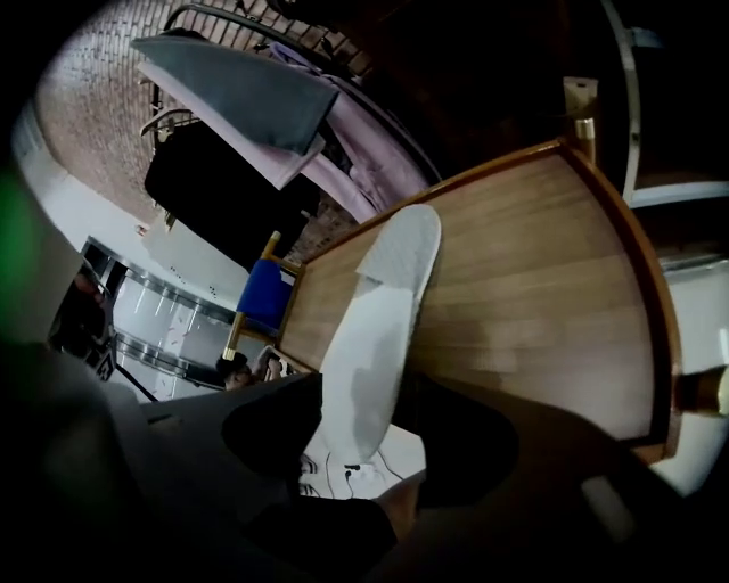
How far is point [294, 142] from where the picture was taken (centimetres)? 20.0
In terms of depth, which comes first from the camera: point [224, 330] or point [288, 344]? point [288, 344]
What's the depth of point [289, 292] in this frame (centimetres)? 45.7
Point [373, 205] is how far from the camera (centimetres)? 45.8
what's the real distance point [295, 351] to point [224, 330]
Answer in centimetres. 252.7
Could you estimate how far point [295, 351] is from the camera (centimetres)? 34.8
